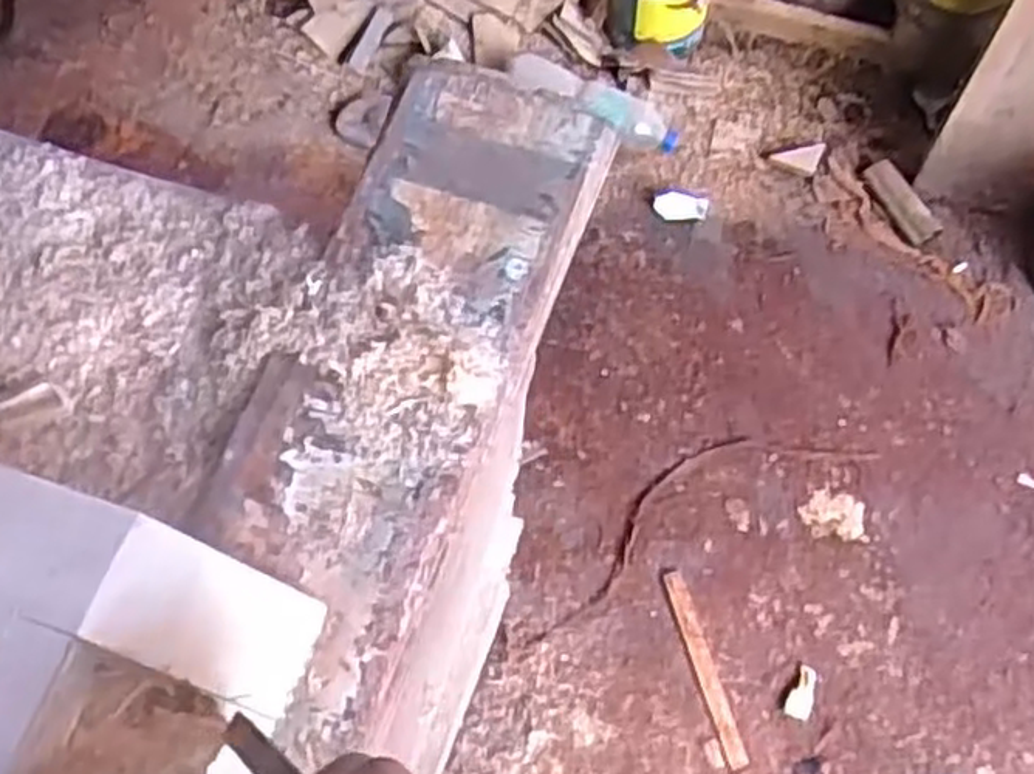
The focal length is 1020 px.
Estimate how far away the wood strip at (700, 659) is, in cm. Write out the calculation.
Edge pixels: (669, 570), (741, 771)
Actual span ~ 26.3 cm
Span in pixels = sqrt((741 - 669)**2 + (771 - 570)**2) = 214 px
Distance from the camera = focal length * actual span / span in pixels = 1020 * 26.3 / 214 = 125.4 cm
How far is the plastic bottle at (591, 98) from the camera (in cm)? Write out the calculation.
Edge pixels: (508, 62), (678, 142)
Actual span ~ 28.8 cm
Span in pixels = sqrt((678 - 508)**2 + (142 - 62)**2) = 188 px
Distance from the camera = focal length * actual span / span in pixels = 1020 * 28.8 / 188 = 156.3 cm
